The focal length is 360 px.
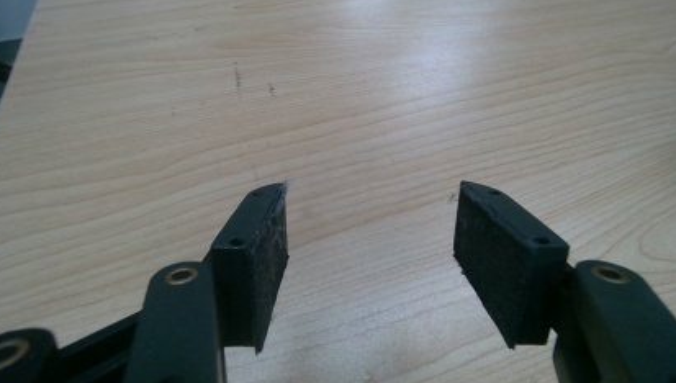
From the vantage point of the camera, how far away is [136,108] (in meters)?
0.225

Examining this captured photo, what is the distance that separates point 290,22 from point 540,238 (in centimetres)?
27.2

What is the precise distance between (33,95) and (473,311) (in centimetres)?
29.4

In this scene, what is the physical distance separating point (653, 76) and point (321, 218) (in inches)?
10.08

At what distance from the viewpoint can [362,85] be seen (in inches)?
9.42

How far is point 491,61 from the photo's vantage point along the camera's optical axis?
256 mm

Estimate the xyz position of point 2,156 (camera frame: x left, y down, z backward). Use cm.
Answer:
(19.3, -2.0, -20.1)

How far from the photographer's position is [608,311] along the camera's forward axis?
0.057 meters

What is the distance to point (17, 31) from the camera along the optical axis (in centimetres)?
111.7

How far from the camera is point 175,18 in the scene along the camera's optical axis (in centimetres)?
28.9

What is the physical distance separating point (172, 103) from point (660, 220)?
28.2 centimetres

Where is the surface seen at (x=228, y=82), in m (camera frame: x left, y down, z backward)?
(0.075, -0.074, -0.241)

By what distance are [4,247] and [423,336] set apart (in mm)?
198

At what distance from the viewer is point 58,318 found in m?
0.148

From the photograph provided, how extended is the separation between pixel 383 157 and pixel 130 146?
0.483 feet

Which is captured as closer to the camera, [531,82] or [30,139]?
[30,139]

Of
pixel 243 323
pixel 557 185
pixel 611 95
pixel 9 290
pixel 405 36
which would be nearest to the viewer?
pixel 243 323

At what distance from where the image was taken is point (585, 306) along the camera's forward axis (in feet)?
0.203

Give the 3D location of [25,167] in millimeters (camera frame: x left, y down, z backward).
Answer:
(175, -13, -196)

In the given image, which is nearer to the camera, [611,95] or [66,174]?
[66,174]

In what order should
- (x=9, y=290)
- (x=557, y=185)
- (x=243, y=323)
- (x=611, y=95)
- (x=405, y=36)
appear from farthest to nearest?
(x=405, y=36) > (x=611, y=95) > (x=557, y=185) > (x=9, y=290) > (x=243, y=323)

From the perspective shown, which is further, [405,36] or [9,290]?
[405,36]

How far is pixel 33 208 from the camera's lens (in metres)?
0.180
